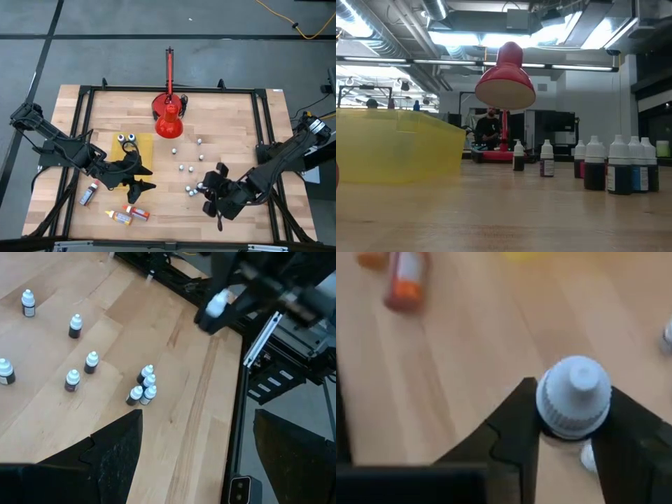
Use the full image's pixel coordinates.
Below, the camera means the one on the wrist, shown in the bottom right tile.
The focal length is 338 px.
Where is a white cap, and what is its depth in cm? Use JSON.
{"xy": [574, 395], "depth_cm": 7.8}
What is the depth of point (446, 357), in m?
0.320
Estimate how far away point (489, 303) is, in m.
0.339
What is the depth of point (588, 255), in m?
0.346
